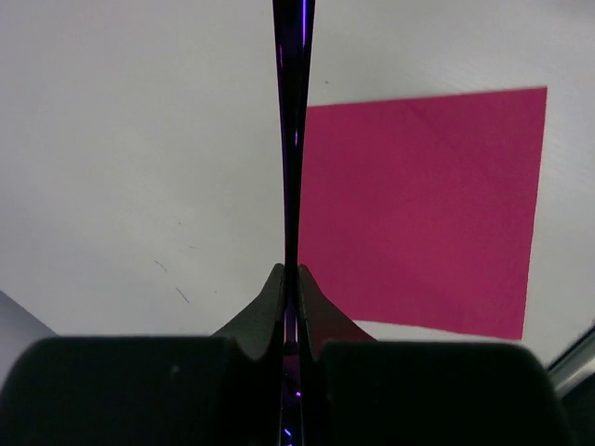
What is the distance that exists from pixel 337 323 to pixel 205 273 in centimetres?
33.7

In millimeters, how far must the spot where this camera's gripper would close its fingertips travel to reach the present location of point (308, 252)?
204

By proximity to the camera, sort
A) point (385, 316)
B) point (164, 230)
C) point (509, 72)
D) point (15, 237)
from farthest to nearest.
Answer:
point (15, 237) > point (164, 230) > point (385, 316) > point (509, 72)

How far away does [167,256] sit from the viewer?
0.414 metres

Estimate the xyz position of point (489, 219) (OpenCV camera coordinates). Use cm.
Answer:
(15.3, -0.4, 29.1)

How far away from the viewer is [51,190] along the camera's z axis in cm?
44.7

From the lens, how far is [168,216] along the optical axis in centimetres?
39.7

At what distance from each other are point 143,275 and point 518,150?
15.89 inches

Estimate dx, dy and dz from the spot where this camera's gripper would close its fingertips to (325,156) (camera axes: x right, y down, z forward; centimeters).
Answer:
(2.7, -7.8, 17.0)

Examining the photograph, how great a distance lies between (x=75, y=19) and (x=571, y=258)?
504 mm

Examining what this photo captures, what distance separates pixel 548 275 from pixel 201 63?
13.72 inches

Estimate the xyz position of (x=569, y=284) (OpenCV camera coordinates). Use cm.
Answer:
(21.5, 4.7, 28.6)

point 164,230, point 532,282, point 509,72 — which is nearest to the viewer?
point 509,72

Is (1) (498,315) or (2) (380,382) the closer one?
(2) (380,382)

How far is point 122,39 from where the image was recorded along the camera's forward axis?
354mm

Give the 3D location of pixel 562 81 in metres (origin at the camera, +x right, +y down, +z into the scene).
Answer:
(0.183, -0.099, 0.250)

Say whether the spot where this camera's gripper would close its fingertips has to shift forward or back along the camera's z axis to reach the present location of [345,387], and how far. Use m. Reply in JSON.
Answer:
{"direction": "back", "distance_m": 0.117}

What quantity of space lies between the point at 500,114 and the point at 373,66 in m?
0.102

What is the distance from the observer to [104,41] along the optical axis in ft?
1.187

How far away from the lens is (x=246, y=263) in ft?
1.247

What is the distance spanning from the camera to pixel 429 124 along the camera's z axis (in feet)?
0.935

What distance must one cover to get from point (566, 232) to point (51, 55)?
1.705 ft

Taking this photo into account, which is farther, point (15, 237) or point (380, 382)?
point (15, 237)

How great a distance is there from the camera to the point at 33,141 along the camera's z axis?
43.4cm

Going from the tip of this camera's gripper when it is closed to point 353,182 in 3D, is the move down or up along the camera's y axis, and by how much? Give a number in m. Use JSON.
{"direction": "up", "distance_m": 0.055}

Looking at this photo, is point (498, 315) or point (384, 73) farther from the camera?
point (498, 315)

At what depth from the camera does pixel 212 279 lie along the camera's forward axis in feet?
1.317
